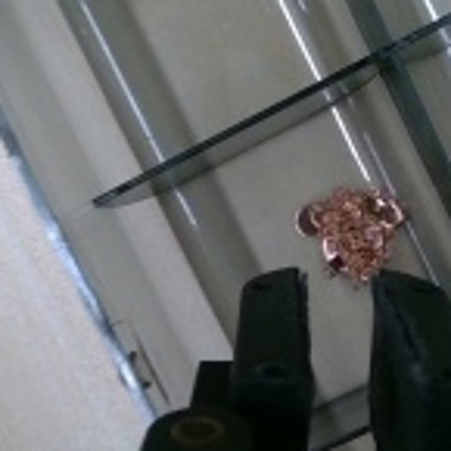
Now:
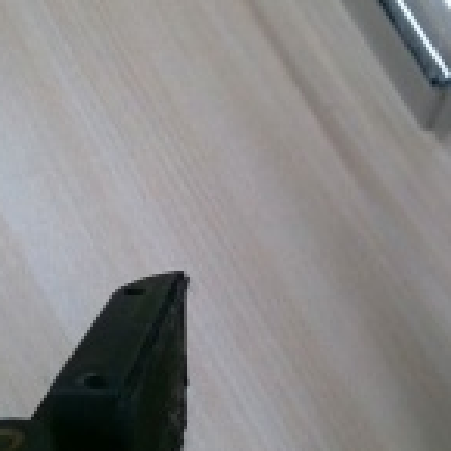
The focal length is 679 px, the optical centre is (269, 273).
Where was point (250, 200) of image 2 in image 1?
out of view
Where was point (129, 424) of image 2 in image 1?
on the gripper
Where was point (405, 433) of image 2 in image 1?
out of view
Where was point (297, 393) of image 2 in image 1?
out of view
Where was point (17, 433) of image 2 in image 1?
on the gripper
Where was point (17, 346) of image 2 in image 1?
out of view
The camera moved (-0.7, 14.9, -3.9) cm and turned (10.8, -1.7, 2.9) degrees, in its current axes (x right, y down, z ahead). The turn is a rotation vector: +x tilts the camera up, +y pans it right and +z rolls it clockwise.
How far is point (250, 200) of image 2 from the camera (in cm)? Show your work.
Same point in image 1: out of view, so can't triangulate
Estimated depth ≈ 18.0 cm
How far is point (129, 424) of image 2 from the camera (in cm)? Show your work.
Same point in image 1: it moves with the camera, so can't triangulate
Estimated depth ≈ 7.1 cm
